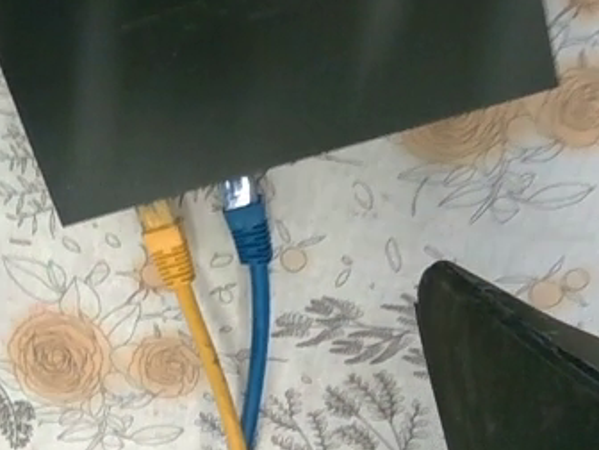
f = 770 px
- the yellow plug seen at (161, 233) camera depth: 25.3 centimeters.
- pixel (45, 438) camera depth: 30.2 centimeters.
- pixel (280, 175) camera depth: 26.7 centimeters.
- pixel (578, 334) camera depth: 11.1 centimeters.
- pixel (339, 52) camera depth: 22.7 centimeters.
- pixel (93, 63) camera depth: 22.5 centimeters.
